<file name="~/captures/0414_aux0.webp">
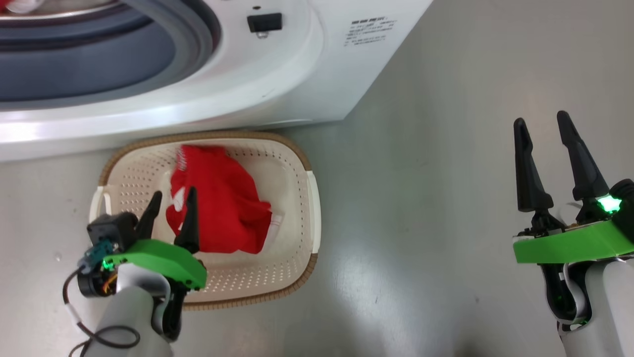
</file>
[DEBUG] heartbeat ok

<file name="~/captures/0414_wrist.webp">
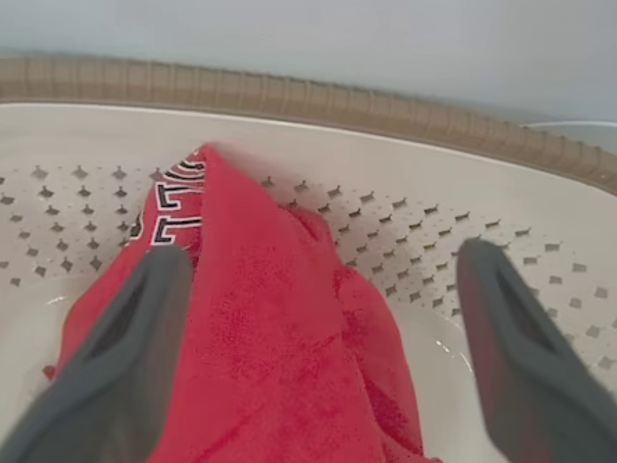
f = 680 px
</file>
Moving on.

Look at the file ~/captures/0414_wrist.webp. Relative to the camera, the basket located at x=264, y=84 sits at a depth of 199 mm.
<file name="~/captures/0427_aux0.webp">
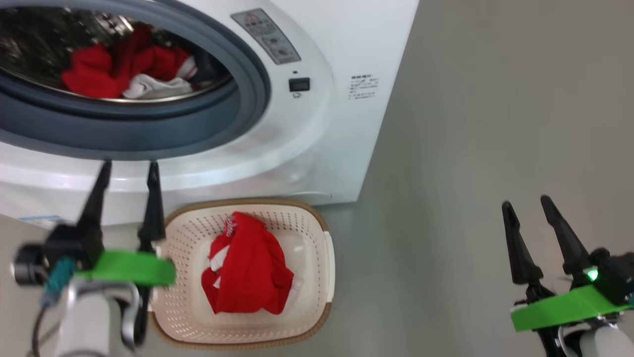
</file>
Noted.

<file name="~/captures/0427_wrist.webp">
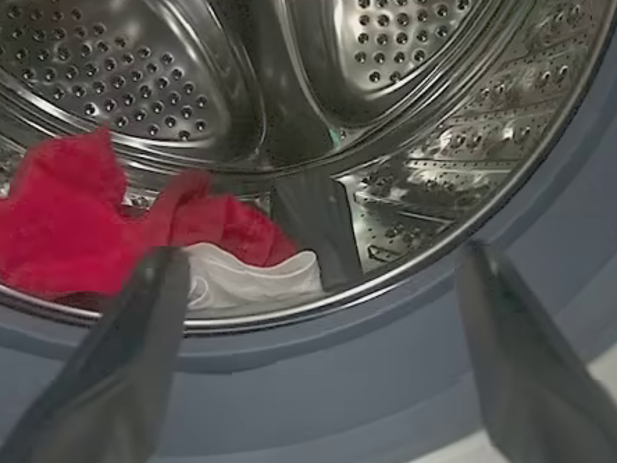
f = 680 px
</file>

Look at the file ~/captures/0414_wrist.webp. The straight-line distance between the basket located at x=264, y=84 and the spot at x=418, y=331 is 157 mm.
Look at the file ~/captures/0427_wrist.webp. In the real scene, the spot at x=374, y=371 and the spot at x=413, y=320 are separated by 24 mm, point to point.
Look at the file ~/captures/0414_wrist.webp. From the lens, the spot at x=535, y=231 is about 226 mm away.
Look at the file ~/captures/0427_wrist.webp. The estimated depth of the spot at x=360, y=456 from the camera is 251 mm.
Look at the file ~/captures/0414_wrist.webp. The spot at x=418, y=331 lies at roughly 312 mm from the camera.
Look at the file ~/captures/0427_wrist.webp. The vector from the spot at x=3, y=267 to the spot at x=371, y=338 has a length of 151 mm.
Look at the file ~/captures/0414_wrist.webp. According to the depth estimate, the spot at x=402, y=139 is 208 mm from the camera.
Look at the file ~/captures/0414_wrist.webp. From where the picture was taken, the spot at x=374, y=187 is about 231 mm away.
